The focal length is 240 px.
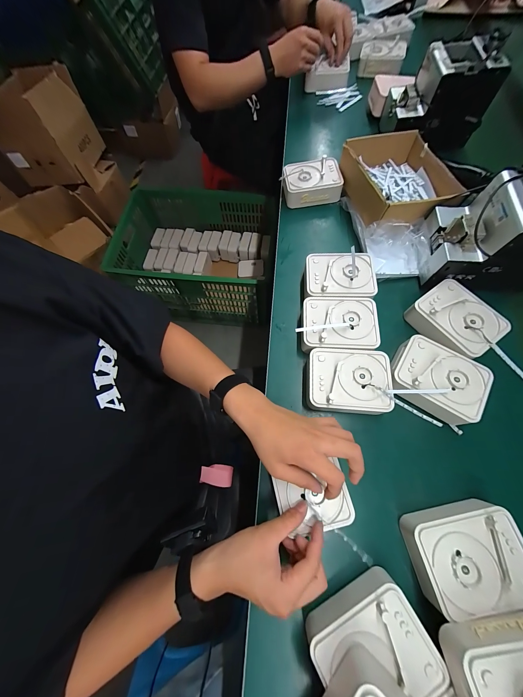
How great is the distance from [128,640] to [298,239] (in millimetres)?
669

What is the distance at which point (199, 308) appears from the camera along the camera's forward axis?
44.89 inches

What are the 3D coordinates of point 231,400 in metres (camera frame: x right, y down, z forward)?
(-0.041, 0.069, 0.323)

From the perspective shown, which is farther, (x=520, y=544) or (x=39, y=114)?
(x=39, y=114)

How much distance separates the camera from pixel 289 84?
71.8 centimetres

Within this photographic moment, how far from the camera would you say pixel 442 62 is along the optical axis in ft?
1.630

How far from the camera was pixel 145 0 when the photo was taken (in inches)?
49.49

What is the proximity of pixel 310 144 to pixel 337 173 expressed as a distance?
0.384m

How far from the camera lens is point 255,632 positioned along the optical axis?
33.2 centimetres

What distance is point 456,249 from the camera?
0.409 m

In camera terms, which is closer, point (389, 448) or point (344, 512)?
point (344, 512)

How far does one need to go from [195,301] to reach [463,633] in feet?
3.644

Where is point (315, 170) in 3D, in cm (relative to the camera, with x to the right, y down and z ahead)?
(12.7, -41.6, 55.0)

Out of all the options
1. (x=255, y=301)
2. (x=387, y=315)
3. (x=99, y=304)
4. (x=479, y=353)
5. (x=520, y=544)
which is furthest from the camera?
(x=255, y=301)

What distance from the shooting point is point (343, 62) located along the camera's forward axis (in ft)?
2.311

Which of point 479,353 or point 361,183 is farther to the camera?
point 361,183

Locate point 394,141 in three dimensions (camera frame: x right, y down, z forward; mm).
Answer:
(294, -457, 521)

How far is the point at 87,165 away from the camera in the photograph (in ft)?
4.251

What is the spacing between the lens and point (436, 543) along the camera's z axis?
30.2 cm

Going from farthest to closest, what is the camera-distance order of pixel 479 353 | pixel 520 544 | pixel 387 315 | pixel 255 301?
pixel 255 301 > pixel 387 315 > pixel 479 353 > pixel 520 544

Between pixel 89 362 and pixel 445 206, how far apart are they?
609 mm

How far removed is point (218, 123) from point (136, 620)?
4.445 feet

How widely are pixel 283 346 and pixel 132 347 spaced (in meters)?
0.249
